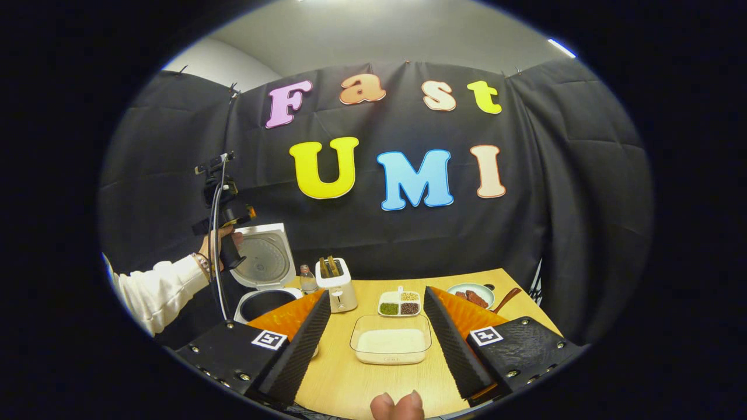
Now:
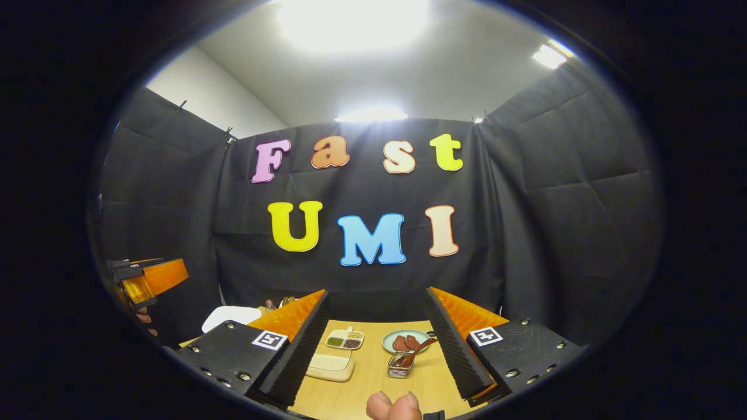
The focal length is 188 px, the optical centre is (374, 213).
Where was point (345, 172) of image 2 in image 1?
[382, 108]
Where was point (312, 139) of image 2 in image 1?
[337, 79]
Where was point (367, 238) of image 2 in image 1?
[412, 176]
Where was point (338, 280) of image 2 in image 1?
[378, 230]
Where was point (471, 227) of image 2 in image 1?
[515, 170]
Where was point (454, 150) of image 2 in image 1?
[492, 96]
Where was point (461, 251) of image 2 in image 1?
[508, 194]
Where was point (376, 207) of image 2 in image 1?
[419, 143]
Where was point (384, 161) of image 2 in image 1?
[424, 98]
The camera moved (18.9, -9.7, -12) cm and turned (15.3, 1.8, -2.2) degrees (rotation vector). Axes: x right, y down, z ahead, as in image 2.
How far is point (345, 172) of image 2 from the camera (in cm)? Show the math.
Match in image 1: (382, 108)
Lens distortion: too large to triangulate
Depth by eye ≈ 103.0 cm
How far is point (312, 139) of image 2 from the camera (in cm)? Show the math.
Match in image 1: (337, 79)
Lens distortion: too large to triangulate
Depth by eye ≈ 105.6 cm
